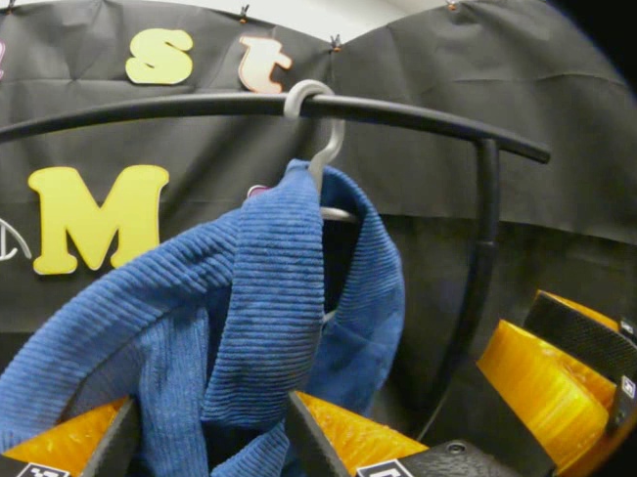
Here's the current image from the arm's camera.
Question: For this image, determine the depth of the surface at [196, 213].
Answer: 29.6 in

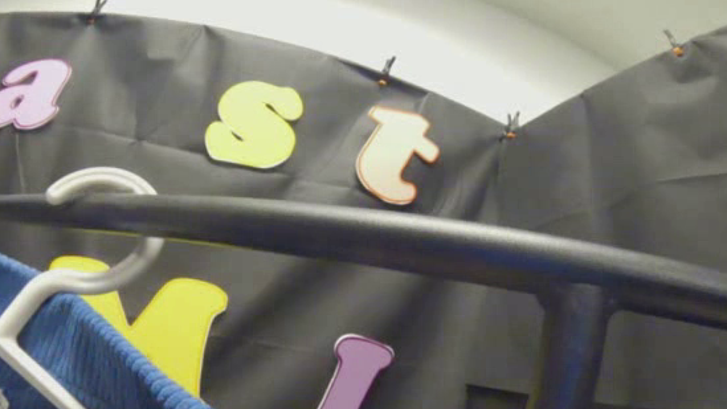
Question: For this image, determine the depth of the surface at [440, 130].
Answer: 42.5 in

